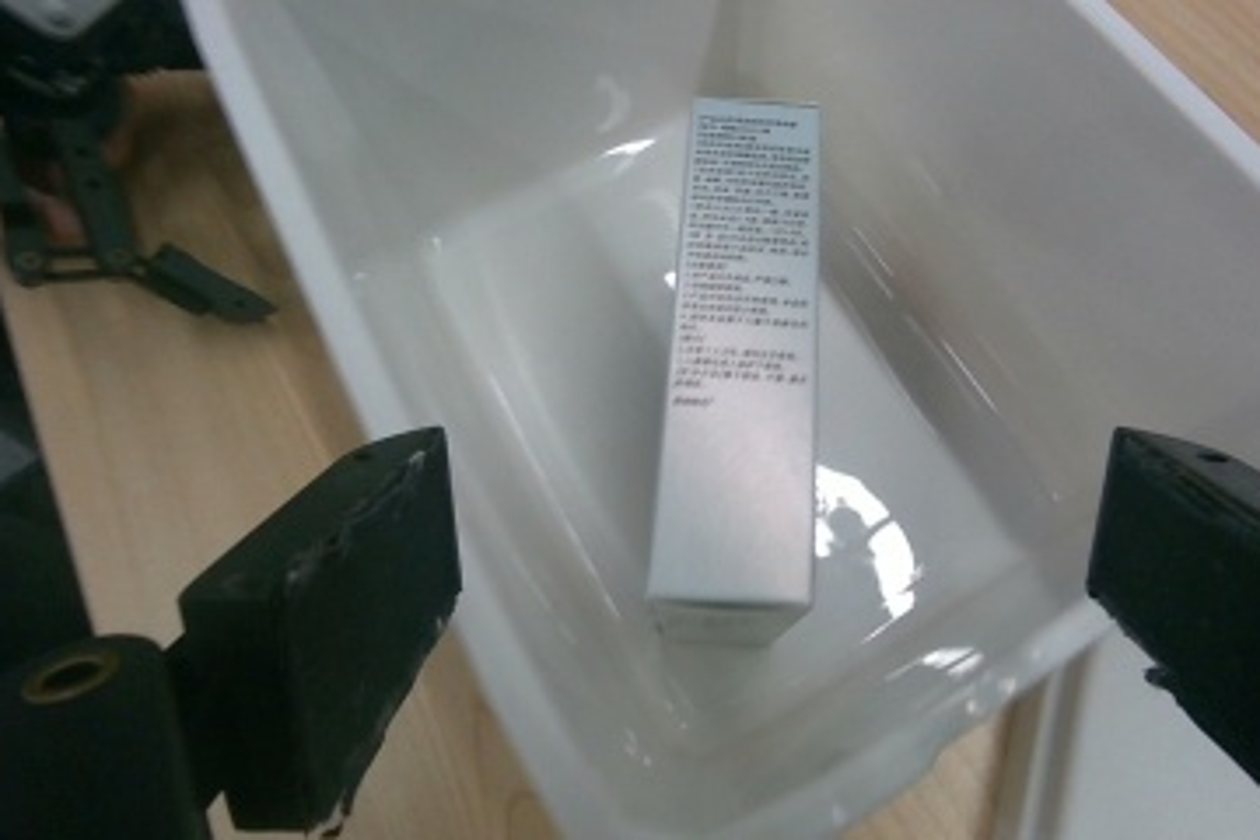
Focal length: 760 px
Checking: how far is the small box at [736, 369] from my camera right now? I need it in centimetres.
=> The camera is 17.1 cm from the small box at [736, 369].
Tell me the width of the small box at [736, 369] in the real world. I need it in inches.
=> 1.3 in
